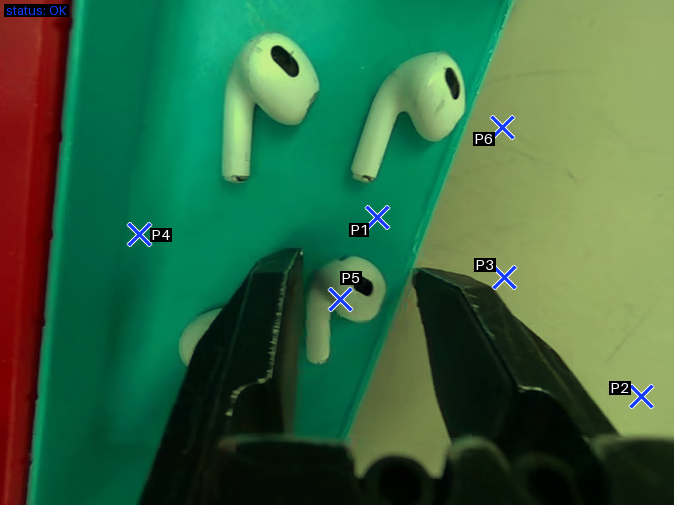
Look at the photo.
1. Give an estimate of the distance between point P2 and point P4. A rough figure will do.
160 mm
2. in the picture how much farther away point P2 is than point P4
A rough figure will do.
37 mm
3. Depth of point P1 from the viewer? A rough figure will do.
104 mm
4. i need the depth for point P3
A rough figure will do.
114 mm
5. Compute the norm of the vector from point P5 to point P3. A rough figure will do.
48 mm
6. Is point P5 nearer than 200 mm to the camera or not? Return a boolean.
true
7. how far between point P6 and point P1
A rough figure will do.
38 mm
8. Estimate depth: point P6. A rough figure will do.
101 mm
